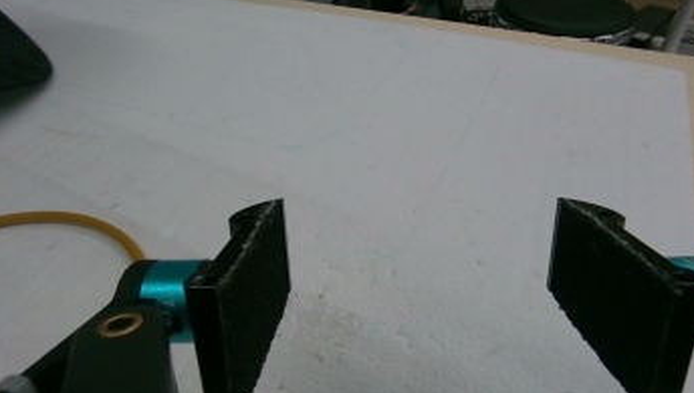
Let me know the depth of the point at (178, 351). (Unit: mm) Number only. 164
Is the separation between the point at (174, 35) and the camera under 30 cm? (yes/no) No.
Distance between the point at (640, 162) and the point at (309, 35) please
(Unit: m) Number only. 0.272
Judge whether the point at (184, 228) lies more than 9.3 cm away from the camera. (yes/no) Yes.
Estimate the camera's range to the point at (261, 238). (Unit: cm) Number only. 8.9
